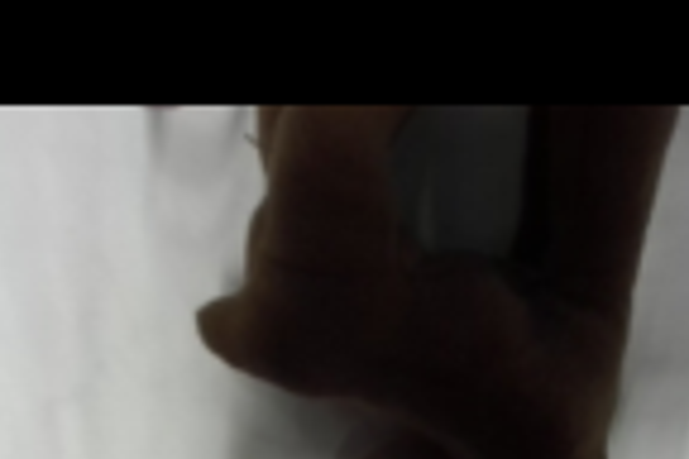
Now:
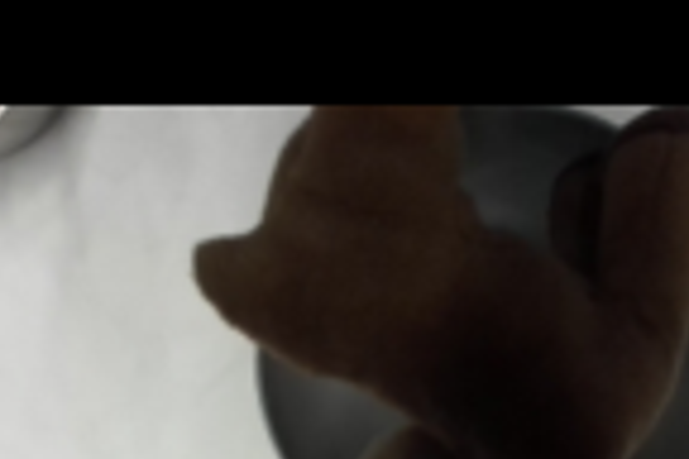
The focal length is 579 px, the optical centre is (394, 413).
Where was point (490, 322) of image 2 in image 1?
moved
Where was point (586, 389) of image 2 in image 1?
moved
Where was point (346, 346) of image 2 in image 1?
moved
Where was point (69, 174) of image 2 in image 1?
out of view
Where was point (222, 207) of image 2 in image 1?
out of view
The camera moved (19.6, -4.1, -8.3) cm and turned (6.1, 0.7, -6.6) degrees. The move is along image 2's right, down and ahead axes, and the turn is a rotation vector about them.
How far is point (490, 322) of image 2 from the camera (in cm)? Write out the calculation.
Same point in image 1: it moved, so can't triangulate
Depth by eye ≈ 12.1 cm
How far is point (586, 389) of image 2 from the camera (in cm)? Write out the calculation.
Same point in image 1: it moved, so can't triangulate
Depth by eye ≈ 12.1 cm
